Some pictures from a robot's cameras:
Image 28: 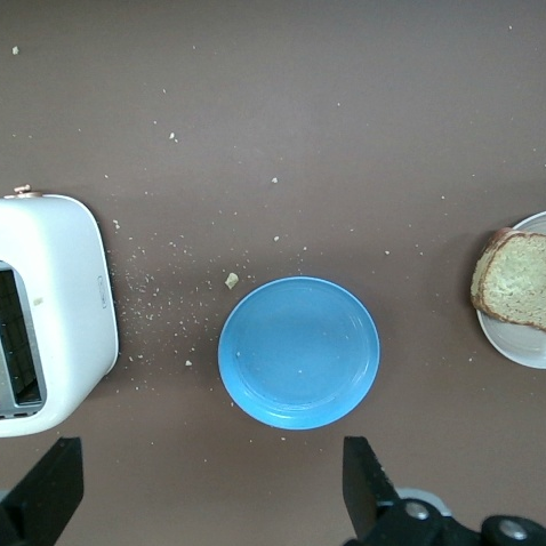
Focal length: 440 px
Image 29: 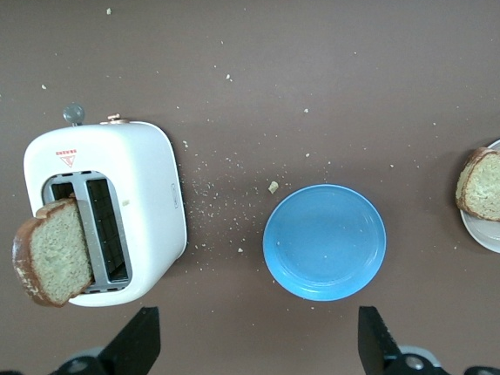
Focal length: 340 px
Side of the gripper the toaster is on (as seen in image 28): left
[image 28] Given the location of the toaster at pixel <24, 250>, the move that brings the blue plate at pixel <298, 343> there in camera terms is 259 millimetres left, 105 millimetres up and 178 millimetres back.
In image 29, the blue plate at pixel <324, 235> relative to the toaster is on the right.
